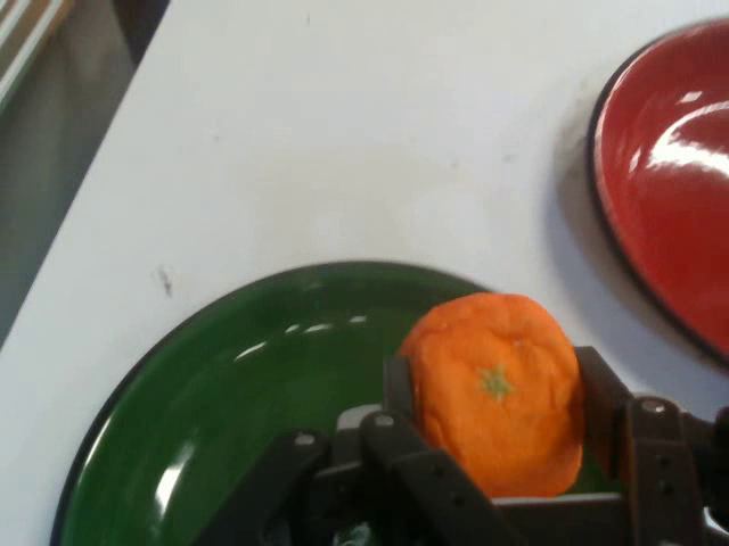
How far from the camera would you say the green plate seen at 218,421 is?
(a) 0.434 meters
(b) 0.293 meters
b

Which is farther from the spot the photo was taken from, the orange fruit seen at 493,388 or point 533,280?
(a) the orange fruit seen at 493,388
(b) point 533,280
b

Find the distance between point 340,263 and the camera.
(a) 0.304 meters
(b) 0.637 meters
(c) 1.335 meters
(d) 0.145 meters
a

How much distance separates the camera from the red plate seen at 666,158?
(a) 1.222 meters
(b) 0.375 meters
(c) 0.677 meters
b

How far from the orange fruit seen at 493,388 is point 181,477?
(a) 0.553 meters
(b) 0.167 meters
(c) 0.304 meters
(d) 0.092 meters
b

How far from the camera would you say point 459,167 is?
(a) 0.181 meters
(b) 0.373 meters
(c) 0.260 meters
b

